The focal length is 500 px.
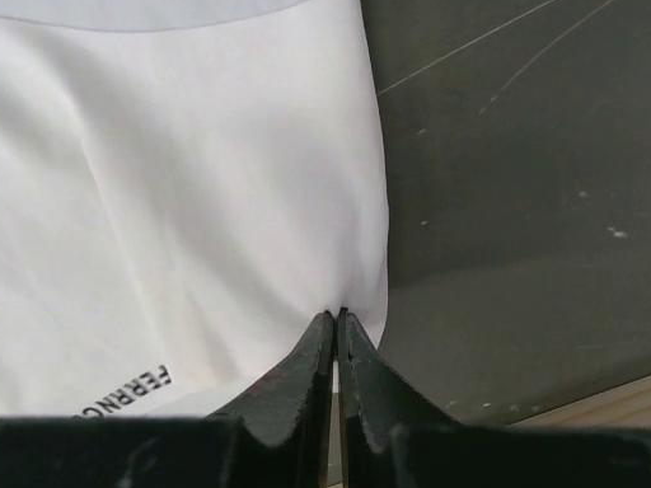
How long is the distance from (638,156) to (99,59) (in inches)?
5.86

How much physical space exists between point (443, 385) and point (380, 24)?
12.7cm

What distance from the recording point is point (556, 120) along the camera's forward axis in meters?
0.13

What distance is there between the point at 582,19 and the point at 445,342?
107mm

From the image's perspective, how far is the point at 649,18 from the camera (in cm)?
12.1

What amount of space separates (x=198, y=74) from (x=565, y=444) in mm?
124

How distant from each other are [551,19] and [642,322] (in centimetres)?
10.8

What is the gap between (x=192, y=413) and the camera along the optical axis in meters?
0.19

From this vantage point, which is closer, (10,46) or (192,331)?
(10,46)

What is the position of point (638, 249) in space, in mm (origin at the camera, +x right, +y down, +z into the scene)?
(99, 2, 152)

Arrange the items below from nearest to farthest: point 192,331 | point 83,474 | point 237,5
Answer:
1. point 83,474
2. point 237,5
3. point 192,331

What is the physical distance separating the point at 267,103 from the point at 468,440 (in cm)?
11.4

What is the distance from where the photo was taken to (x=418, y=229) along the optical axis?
15.2 centimetres

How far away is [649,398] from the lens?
171mm

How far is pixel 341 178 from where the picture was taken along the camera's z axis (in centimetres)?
13.9

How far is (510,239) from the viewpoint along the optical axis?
15.2cm

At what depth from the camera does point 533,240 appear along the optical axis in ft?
0.50

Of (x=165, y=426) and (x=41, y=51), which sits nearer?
(x=165, y=426)

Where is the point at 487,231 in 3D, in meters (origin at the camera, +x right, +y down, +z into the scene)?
(0.050, -0.004, 0.151)

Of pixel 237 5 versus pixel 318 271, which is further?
pixel 318 271

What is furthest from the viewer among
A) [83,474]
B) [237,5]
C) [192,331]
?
[192,331]

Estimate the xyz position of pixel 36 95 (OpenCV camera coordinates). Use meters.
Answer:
(-0.076, -0.039, 0.134)

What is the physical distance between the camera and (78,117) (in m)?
0.13
